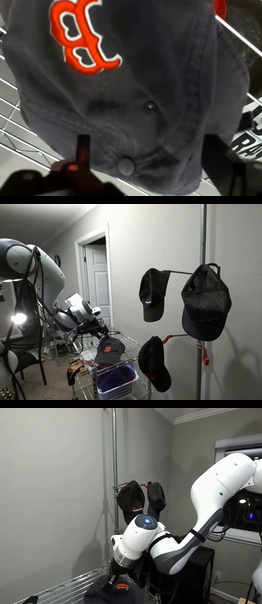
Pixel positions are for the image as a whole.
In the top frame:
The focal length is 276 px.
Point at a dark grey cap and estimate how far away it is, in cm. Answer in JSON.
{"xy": [111, 101], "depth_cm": 19.1}
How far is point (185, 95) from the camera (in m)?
0.168
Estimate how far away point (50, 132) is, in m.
0.225
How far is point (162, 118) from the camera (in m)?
0.182
